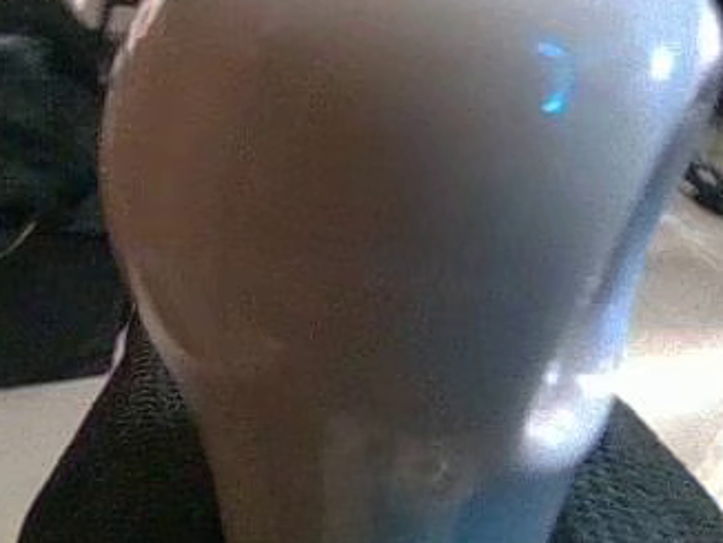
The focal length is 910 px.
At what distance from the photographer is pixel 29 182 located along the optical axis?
864 mm

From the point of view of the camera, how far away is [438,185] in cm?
5.0

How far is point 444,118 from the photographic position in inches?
1.91

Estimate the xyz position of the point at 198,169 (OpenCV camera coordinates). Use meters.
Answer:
(-0.010, -0.006, 0.057)

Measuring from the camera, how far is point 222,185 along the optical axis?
0.184ft

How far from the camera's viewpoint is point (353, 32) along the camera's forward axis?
45 millimetres

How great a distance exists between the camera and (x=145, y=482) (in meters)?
0.061

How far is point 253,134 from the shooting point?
2.04 inches

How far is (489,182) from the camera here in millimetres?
49

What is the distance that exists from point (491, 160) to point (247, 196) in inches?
0.61

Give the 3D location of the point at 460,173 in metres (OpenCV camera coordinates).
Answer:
(0.005, -0.005, 0.049)

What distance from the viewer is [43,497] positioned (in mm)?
69

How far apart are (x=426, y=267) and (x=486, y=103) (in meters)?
0.011

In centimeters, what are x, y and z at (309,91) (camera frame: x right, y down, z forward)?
(-0.3, -0.9, 4.6)
